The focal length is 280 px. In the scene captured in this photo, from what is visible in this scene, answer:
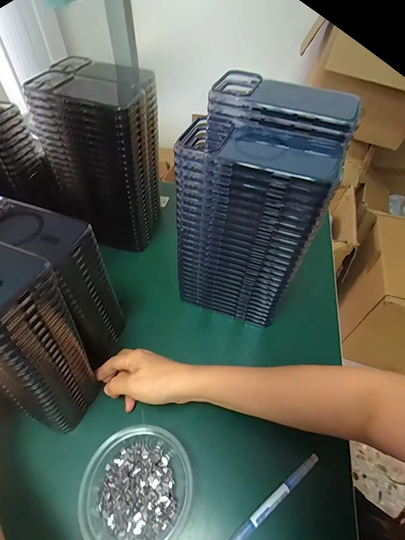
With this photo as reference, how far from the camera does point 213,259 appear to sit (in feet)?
1.282

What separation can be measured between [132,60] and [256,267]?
1.326ft

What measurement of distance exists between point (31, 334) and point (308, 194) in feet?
0.898

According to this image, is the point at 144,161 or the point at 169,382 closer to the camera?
the point at 169,382

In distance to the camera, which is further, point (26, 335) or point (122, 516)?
point (122, 516)

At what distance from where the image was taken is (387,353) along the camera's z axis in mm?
1189

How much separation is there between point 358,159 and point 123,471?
1.578 meters

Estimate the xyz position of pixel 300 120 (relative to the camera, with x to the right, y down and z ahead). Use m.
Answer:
(0.104, -0.158, 0.302)

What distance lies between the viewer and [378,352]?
1213 mm

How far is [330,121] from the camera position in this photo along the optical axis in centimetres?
29.4

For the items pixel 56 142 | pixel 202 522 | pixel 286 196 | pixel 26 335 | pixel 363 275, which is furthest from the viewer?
pixel 363 275

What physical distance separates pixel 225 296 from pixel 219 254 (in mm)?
91

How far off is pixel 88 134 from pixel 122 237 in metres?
0.205

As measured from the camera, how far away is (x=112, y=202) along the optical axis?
19.41 inches

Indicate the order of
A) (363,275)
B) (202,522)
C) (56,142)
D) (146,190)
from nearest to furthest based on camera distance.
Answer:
(202,522)
(56,142)
(146,190)
(363,275)

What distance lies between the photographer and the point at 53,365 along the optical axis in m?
0.280

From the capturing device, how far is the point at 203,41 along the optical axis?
105.2cm

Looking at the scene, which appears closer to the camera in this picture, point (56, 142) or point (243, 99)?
point (243, 99)

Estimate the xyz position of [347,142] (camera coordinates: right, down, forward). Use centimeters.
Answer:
(15.8, -13.9, 30.9)

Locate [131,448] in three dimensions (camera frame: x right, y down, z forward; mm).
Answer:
(-84, 212, 336)

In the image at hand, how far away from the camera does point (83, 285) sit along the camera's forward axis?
12.64 inches

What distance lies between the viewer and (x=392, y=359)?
120.2 cm

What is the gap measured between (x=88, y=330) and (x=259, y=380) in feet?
0.739
